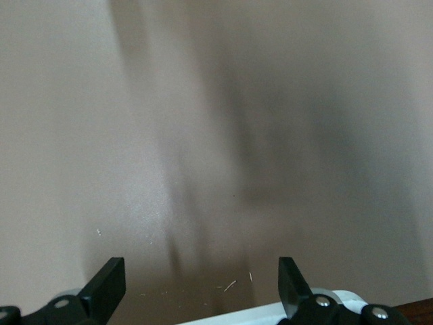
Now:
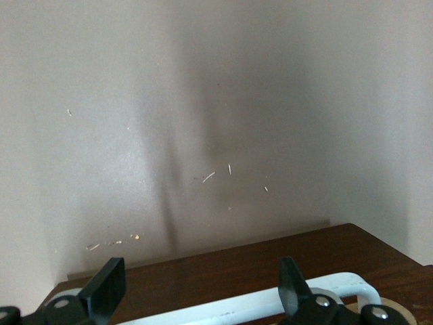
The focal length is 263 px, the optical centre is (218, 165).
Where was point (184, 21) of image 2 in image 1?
[200, 143]
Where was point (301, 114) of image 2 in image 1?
[321, 217]
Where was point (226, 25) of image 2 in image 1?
[239, 142]
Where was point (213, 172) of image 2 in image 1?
[236, 283]
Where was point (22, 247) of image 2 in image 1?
out of view
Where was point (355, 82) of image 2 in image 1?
[375, 181]
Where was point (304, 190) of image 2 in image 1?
hidden
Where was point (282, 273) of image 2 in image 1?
on the gripper
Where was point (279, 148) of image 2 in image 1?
[302, 254]
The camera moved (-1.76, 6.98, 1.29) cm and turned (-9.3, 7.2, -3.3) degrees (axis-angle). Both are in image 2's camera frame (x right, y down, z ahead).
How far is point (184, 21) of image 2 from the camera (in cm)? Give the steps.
Match in image 1: (200, 143)
Lens distortion: small
Corrected for the turn = (200, 143) rotated by (9.3, -7.2, 3.3) degrees = (168, 96)
Parallax in y = 96 - 21 = 75 px
Pixels from centre = 96 - 165 = -69 px
Depth = (focal length · move down - pixels from centre · move ahead) / parallax = (263 · 6.98 - (-69) · 1.29) / 75 = (1835.74 - (-89.01)) / 75 = 1924.75 / 75 = 25.7 cm
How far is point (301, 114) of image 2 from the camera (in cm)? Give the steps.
Match in image 1: (321, 217)
Lens distortion: small
Corrected for the turn = (321, 217) rotated by (9.3, -7.2, 3.3) degrees = (281, 177)
Parallax in y = 177 - 114 = 63 px
Pixels from centre = 177 - 165 = 12 px
Depth = (focal length · move down - pixels from centre · move ahead) / parallax = (263 · 6.98 - 12 · 1.29) / 63 = (1835.74 - 15.48) / 63 = 1820.26 / 63 = 28.9 cm
